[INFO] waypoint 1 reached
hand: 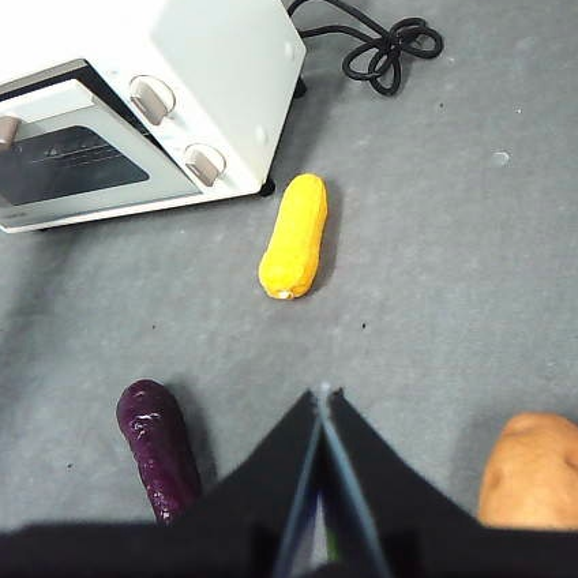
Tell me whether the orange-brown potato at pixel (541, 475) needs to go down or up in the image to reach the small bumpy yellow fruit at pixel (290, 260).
up
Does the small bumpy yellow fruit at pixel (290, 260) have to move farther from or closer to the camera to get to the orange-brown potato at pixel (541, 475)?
closer
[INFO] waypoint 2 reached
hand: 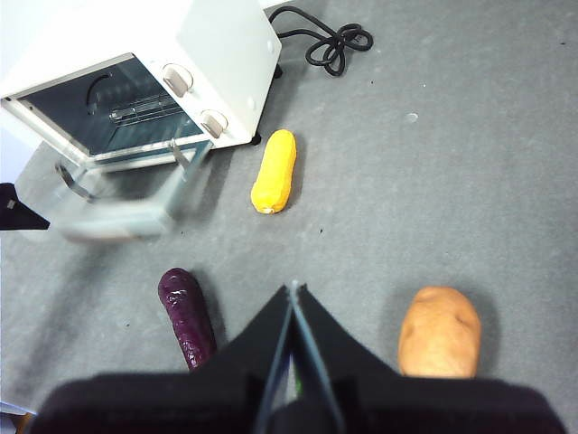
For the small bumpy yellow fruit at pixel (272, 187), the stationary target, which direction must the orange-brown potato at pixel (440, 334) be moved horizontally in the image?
left
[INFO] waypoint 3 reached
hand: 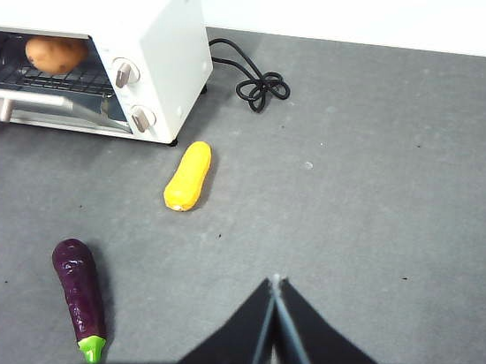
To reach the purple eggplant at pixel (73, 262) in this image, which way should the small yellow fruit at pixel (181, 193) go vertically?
down
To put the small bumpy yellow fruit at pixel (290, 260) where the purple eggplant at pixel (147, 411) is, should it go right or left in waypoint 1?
left
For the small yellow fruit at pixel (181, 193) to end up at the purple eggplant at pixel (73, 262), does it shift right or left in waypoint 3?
left
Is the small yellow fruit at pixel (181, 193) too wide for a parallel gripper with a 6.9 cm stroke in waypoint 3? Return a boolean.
False
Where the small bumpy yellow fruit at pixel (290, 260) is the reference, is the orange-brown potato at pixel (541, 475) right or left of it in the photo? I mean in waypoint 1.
right
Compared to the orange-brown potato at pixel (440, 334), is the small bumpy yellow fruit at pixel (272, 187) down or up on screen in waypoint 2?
up
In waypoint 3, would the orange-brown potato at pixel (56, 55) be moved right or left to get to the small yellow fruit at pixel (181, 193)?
right
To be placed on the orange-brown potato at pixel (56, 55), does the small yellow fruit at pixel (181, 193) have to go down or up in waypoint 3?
up
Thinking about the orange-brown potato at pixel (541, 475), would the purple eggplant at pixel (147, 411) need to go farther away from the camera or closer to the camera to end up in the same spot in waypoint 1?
closer
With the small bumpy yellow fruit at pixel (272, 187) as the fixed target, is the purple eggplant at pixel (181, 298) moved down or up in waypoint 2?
up
